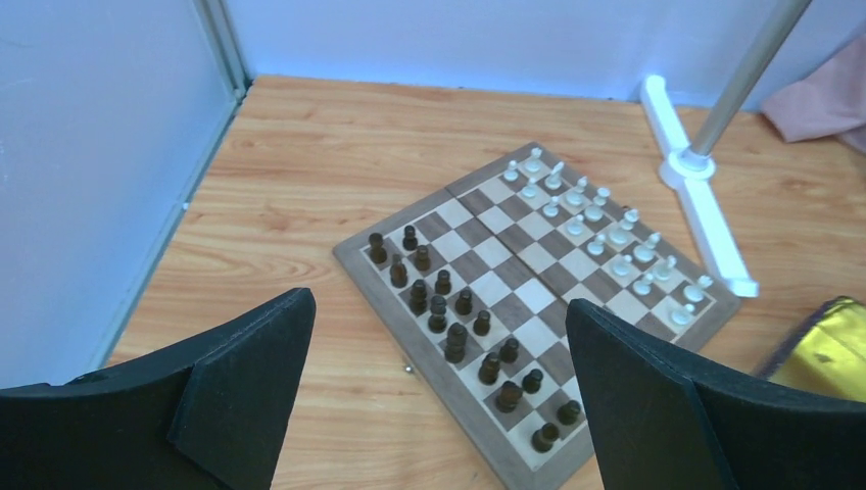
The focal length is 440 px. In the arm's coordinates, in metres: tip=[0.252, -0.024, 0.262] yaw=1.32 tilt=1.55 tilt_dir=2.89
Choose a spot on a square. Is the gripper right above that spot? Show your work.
Square: at (533, 293)
Going straight down, the gripper lands at: (428, 473)
Offset right in the picture ≈ 0.093 m
Offset up in the picture ≈ 0.152 m
Picture right, in the arm's axes = (cos(yaw), sin(yaw)) = (cos(1.32), sin(1.32)) = (0.248, 0.969)
Picture up, in the arm's axes = (-sin(yaw), cos(yaw)) = (-0.969, 0.248)
Move = offset right × picture right + offset up × picture up = 0.093 × (0.248, 0.969) + 0.152 × (-0.969, 0.248) = (-0.124, 0.128) m
Target = tip + move = (0.252, -0.024) + (-0.124, 0.128) = (0.128, 0.104) m
Distance to move = √((-0.124)² + 0.128²) = 0.178 m
Lined up (within 0.02 m)? 0.178 ≥ 0.02, so no
